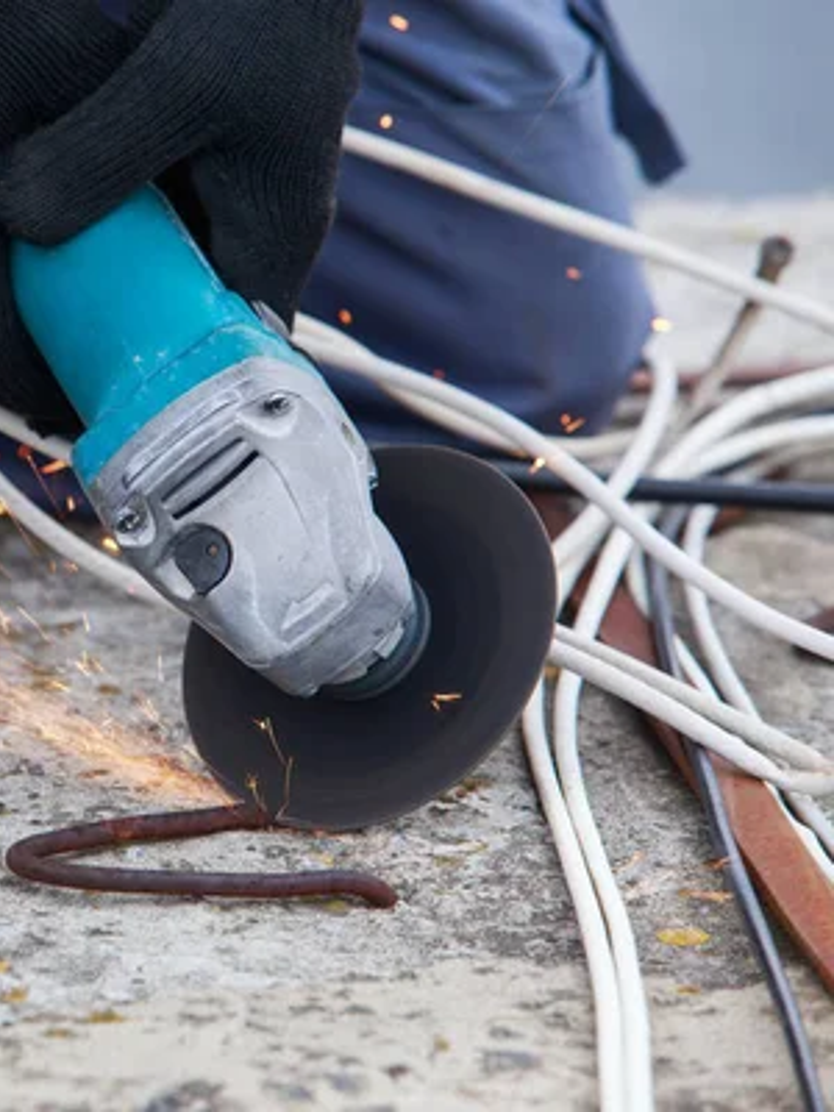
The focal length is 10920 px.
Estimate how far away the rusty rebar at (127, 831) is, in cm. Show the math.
Edges: (5, 865), (390, 885)
True size ≈ 10.1 cm
Size in pixels = √((390 − 5)² + (885 − 865)²) = 386 px
Distance = focal length × true size / size in pixels = 10920 × 10.1 / 386 = 285.7 cm
